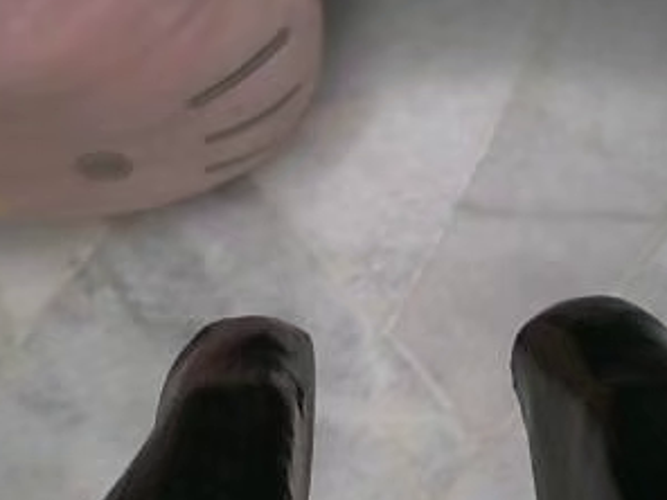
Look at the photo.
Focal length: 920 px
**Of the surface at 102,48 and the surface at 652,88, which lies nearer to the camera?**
surface at 102,48

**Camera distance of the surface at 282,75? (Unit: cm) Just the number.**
54

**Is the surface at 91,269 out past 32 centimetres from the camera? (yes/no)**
yes

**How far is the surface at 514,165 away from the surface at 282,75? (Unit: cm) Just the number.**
18

